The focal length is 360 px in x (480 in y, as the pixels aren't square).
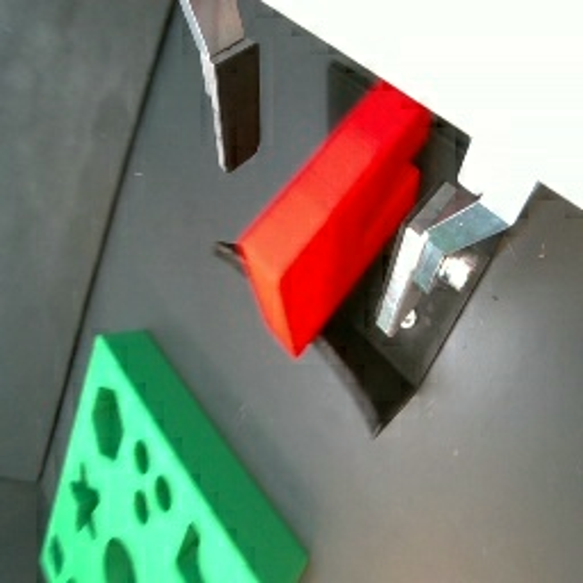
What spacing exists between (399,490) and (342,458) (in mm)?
40

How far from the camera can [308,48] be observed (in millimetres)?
262

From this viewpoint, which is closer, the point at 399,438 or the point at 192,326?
the point at 399,438

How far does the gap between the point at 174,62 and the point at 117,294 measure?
0.634ft

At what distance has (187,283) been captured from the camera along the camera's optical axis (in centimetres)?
33.3

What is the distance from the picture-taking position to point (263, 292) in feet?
0.525

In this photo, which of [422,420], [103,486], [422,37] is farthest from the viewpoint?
[103,486]

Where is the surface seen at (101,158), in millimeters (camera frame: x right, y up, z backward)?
(-191, 106, -369)

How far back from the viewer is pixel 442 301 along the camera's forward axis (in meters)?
0.207

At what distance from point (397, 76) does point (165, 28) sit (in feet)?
1.123

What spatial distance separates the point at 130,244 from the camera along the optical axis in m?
0.380

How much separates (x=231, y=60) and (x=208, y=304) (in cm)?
19.7

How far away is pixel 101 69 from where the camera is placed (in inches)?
13.46

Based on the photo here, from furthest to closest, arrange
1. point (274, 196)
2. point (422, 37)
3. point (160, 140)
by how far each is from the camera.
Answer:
point (160, 140)
point (274, 196)
point (422, 37)

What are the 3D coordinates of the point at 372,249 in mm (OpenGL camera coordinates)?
(48, 18, -195)

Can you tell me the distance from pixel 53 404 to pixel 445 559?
468 mm

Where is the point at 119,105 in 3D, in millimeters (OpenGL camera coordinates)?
(-166, 142, -355)

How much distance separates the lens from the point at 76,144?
0.361m

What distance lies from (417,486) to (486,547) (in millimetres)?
42

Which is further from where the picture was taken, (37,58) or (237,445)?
(37,58)

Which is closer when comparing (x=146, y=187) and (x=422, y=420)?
(x=422, y=420)

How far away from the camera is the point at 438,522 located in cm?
21.5

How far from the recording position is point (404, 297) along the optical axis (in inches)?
4.83
